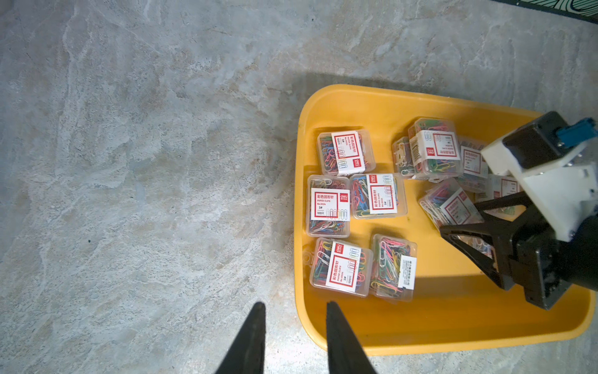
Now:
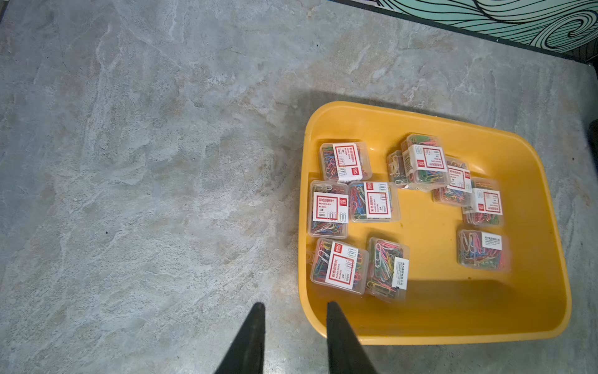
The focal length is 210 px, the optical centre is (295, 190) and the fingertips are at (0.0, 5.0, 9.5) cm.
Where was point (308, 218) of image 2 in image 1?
[305, 217]
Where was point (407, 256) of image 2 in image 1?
[414, 253]
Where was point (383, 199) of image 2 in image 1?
[388, 193]
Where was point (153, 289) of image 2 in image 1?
[143, 299]
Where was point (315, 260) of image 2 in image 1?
[315, 262]
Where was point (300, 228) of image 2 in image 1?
[296, 228]
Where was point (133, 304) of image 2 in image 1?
[122, 315]
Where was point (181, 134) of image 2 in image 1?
[163, 129]
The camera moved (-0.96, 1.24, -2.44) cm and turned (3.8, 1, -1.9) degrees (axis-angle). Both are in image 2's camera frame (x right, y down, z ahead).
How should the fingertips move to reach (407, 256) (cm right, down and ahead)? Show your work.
Match in image 1: (414, 253)
Lens distortion: small
With the camera's turn undone = (414, 253) rotated by (-3.8, -1, 1.9) degrees = (409, 272)
Parallax in y = 272 - 256 = 16 px
Pixels from centre = 272 - 190 = 82 px
Depth = (focal length * move down - pixels from centre * move ahead) / parallax = (210 * 1.24 - 82 * (-2.44)) / 16 = (260.4 - (-200.08)) / 16 = 460.48 / 16 = 28.8 cm
Right of the camera: about 15.4 cm
Down from the camera: about 8.4 cm
From the fingertips = (right, down, depth) - fingertips = (15.4, 8.4, 28.8) - (0.0, 5.0, 9.5) = (15.4, 3.4, 19.3) cm
Would the fingertips close on that exact spot? no
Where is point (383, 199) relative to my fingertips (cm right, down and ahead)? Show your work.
Match in image 1: (388, 193)
Lens distortion: small
With the camera's turn undone = (388, 193) rotated by (-3.8, -1, 1.9) degrees = (384, 210)
Parallax in y = 210 - 199 = 11 px
Pixels from centre = 210 - 190 = 20 px
Depth = (focal length * move down - pixels from centre * move ahead) / parallax = (210 * 1.24 - 20 * (-2.44)) / 11 = (260.4 - (-48.8)) / 11 = 309.2 / 11 = 28.1 cm
Right of the camera: about 11.9 cm
Down from the camera: about 1.1 cm
From the fingertips = (right, down, depth) - fingertips = (11.9, 1.1, 28.1) - (0.0, 5.0, 9.5) = (11.9, -3.9, 18.6) cm
Would the fingertips close on that exact spot? no
